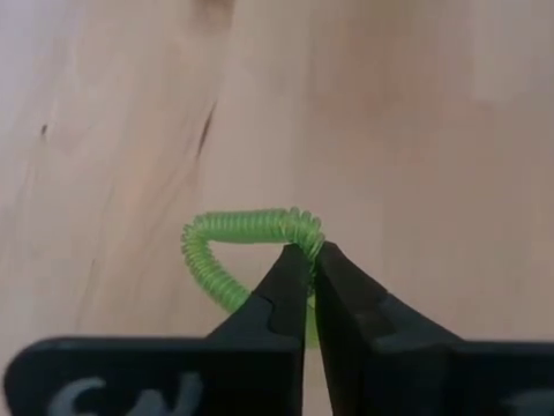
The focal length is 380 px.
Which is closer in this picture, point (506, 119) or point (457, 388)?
point (457, 388)

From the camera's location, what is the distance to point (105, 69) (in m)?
0.209

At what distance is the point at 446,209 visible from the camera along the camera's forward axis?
193 mm

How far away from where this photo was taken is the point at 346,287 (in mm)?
78

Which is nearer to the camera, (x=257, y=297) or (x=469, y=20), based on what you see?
(x=257, y=297)

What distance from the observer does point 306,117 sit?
0.204 meters

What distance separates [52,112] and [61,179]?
0.040 metres

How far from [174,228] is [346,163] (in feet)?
0.311

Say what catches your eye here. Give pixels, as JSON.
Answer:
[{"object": "green spring keychain", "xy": [238, 236]}]

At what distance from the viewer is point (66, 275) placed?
18.0 cm

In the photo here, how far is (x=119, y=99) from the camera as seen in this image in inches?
8.04

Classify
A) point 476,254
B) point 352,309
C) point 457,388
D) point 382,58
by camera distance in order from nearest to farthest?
1. point 457,388
2. point 352,309
3. point 476,254
4. point 382,58

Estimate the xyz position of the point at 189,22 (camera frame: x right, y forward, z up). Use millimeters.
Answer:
(-51, 218, 108)

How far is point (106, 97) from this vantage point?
205 millimetres

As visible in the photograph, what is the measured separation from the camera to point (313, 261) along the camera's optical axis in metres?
0.095

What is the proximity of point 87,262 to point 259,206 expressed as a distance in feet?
0.292

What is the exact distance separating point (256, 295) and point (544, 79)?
22.7 cm

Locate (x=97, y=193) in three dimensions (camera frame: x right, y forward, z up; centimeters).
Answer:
(-9.2, 19.1, 0.7)
